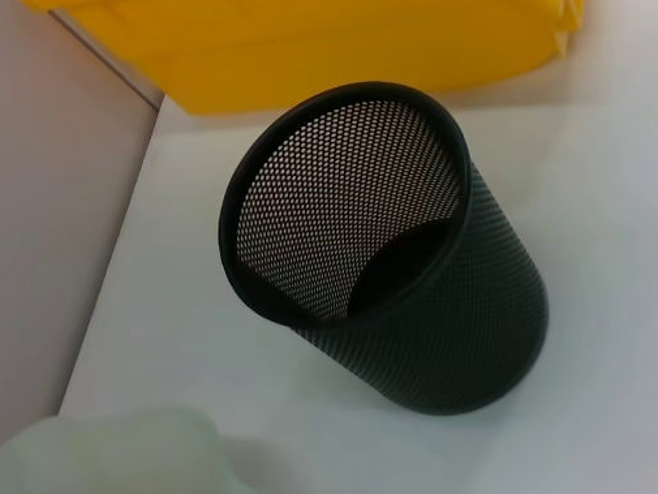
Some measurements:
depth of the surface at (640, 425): 0.27 m
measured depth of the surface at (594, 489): 0.27 m
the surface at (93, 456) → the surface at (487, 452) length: 0.15 m
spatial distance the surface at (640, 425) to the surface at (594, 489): 0.03 m
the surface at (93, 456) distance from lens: 0.31 m
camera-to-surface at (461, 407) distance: 0.30 m
